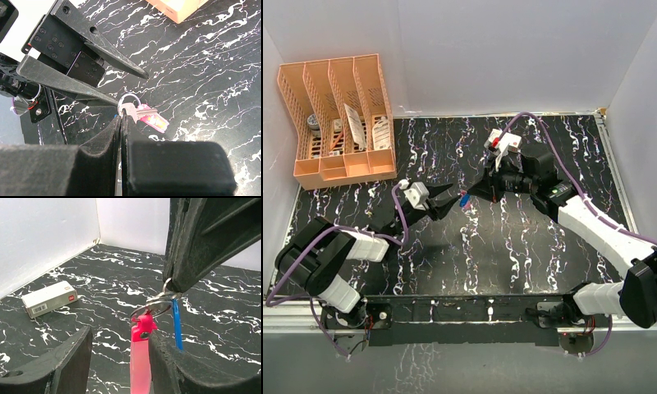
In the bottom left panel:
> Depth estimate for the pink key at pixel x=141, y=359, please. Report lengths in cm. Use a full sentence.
The pink key at pixel x=141, y=359 sits 16.6 centimetres from the camera.
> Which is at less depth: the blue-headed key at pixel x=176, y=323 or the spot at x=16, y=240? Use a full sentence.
Measured from the camera, the closer of the blue-headed key at pixel x=176, y=323 and the spot at x=16, y=240 is the blue-headed key at pixel x=176, y=323.
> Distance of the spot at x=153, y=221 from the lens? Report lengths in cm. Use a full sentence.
The estimated depth of the spot at x=153, y=221 from the camera is 74.4 centimetres.
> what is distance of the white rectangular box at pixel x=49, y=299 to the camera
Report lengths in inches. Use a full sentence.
The distance between the lens and the white rectangular box at pixel x=49, y=299 is 19.0 inches.
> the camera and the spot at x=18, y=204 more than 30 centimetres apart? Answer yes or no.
yes
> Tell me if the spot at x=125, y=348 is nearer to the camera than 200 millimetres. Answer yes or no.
no
